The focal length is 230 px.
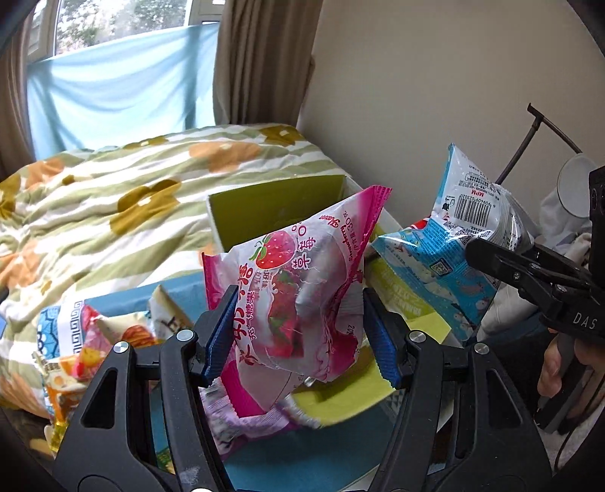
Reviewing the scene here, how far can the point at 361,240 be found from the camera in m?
0.094

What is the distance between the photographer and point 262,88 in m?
1.151

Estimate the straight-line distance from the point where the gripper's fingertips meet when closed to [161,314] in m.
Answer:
0.185

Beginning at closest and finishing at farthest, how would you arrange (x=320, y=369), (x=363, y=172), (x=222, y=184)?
(x=320, y=369) → (x=222, y=184) → (x=363, y=172)

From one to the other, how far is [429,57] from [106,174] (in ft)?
4.167

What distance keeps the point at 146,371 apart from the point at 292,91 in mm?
1449

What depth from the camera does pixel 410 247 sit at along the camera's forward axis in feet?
0.445

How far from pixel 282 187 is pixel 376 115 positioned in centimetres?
75.1

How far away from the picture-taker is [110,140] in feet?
2.940

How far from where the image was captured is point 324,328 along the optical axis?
0.296 ft

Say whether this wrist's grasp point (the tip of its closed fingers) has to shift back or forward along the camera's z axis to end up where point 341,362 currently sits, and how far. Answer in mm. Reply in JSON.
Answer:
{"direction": "back", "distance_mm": 34}

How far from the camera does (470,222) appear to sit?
0.122m

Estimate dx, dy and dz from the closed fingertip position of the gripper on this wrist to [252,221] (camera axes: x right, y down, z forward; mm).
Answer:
(-73, -51, 211)

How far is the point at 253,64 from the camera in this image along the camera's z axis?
992 mm

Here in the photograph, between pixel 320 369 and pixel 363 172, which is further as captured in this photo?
pixel 363 172

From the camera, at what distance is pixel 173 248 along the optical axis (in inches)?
21.55

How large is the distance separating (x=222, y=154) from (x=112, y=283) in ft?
2.012

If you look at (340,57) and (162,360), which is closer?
(162,360)

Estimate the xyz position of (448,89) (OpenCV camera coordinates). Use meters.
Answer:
(0.482, -0.470, 0.548)

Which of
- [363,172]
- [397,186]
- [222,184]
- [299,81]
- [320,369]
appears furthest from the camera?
[299,81]

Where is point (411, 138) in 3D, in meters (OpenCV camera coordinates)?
(0.407, -0.347, 0.750)

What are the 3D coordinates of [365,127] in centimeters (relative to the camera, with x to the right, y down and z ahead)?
(28.0, -46.0, 92.7)

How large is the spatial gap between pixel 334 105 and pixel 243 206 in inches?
38.45

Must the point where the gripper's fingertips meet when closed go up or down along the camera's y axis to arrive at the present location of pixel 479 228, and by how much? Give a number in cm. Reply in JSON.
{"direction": "up", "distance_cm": 3.7}

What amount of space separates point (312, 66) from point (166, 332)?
137.6 cm

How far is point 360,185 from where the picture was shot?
3.453 ft
